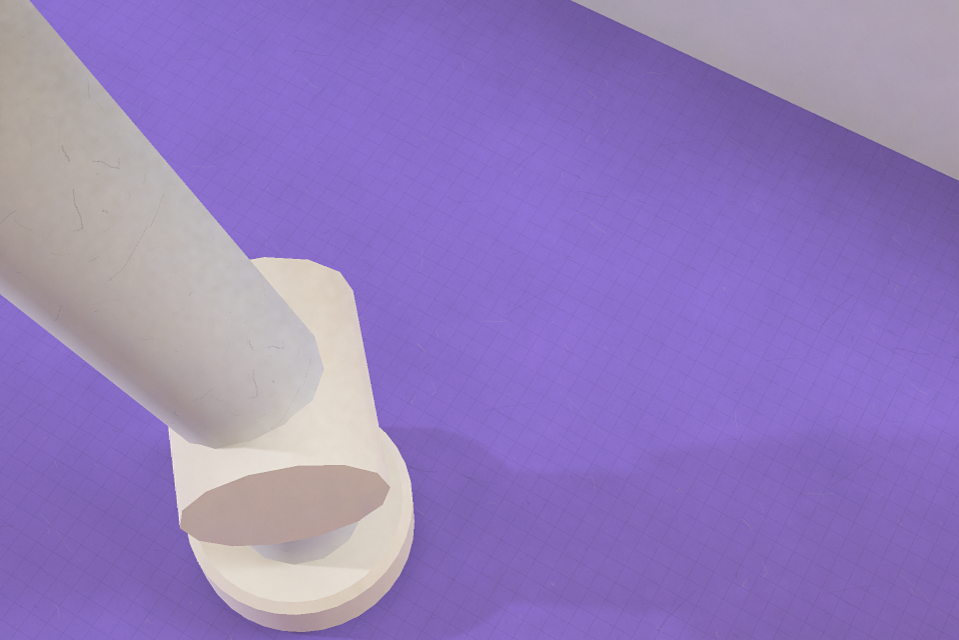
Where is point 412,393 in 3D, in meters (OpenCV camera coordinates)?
(-0.031, 0.034, 0.655)

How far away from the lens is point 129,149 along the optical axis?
1.145ft

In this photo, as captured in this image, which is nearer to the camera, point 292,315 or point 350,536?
point 292,315

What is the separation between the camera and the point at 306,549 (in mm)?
568

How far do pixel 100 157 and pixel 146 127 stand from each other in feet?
1.299

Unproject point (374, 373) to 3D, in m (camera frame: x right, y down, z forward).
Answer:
(-0.049, 0.025, 0.659)

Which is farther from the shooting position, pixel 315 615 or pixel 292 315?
pixel 315 615

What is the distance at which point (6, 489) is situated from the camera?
631mm

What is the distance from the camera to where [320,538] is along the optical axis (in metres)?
0.561

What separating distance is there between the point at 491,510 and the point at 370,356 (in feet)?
0.309

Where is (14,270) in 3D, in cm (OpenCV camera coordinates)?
(-11.3, -1.2, 34.5)

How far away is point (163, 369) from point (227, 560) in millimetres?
197

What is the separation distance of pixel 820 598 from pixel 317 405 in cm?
26.2

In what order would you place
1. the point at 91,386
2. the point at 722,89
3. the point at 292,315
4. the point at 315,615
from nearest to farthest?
the point at 292,315 < the point at 315,615 < the point at 91,386 < the point at 722,89

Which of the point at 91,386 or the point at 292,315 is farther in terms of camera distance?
the point at 91,386

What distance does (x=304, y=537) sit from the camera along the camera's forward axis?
20.43 inches

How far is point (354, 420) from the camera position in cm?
48.0

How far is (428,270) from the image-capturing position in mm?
684

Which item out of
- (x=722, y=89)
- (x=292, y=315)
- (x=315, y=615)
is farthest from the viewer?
(x=722, y=89)

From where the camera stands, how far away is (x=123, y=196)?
347 mm

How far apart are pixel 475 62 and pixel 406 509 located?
0.260m

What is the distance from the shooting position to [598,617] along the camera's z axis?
1.995 feet

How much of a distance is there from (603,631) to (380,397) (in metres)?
0.146
